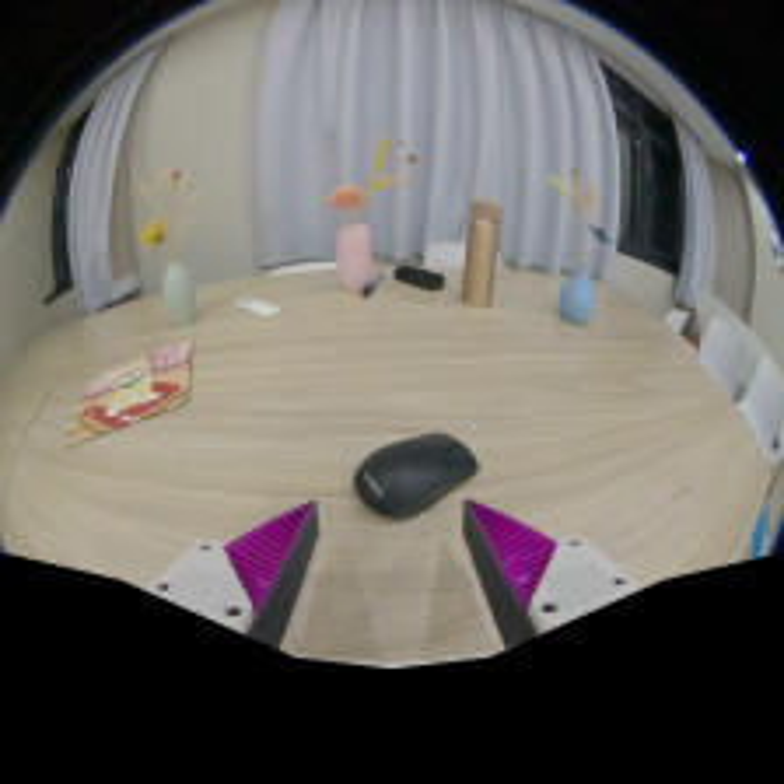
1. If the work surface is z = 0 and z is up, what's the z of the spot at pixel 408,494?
0.023 m
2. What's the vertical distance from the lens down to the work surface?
0.216 m
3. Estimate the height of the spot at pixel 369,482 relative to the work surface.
0.026 m
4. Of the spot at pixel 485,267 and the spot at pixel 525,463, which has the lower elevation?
the spot at pixel 525,463
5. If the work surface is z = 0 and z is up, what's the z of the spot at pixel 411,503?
0.018 m
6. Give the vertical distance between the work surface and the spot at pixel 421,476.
0.026 m
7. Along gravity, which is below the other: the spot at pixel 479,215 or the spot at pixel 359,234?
the spot at pixel 359,234
